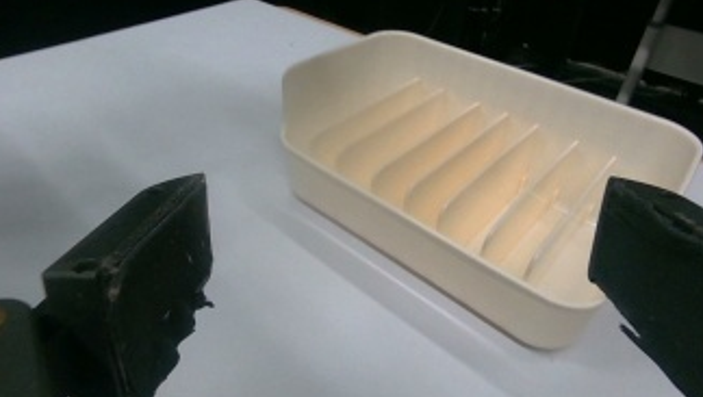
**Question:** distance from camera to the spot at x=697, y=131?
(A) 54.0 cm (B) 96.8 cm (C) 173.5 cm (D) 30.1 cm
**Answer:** (C)

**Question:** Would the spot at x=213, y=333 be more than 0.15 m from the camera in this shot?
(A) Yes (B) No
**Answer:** (A)

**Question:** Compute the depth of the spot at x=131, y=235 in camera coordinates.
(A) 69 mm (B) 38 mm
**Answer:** (A)

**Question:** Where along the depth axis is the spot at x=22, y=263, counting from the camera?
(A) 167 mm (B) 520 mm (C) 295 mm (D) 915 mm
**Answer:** (C)

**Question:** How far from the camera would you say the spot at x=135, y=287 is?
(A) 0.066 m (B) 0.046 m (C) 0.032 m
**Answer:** (A)

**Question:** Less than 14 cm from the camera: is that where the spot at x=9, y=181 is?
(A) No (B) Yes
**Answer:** (A)

